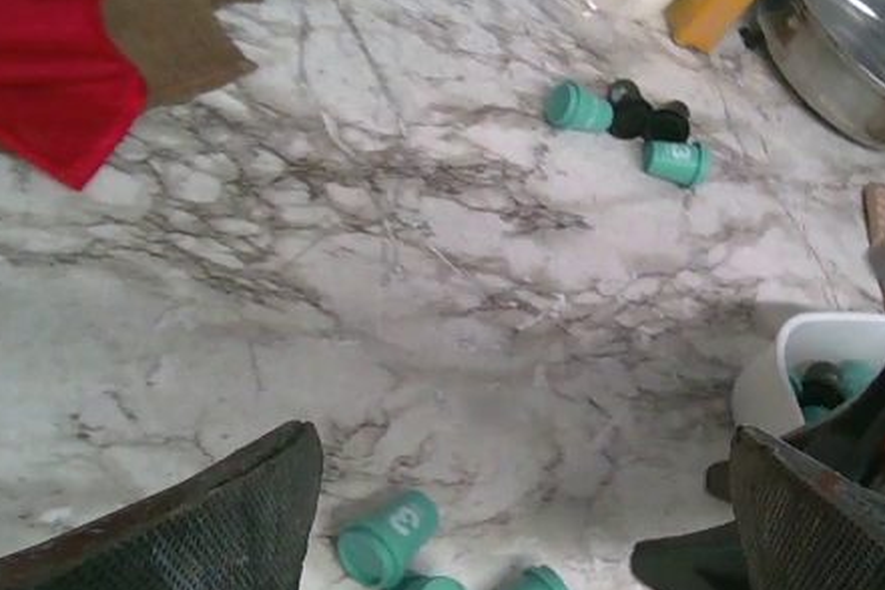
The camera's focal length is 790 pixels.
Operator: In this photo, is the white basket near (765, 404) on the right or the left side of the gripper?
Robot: right
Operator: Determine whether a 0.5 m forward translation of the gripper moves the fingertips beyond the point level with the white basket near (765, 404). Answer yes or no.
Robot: yes
